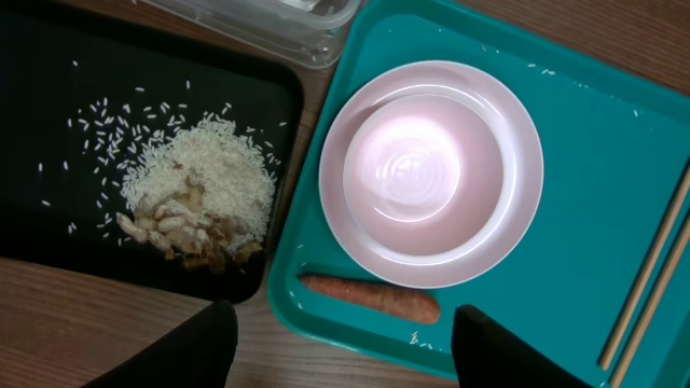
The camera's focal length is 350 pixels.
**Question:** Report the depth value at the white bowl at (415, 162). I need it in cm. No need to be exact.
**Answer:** Around 29 cm

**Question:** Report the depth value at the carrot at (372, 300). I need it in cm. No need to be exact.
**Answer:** Around 30 cm

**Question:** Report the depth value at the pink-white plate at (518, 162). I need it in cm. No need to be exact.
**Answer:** Around 30 cm

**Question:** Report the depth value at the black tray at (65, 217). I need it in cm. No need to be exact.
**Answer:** Around 29 cm

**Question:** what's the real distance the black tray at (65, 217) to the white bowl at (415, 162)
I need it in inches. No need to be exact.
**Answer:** Around 12 in

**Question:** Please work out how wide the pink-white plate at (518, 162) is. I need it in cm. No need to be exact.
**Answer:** Around 19 cm

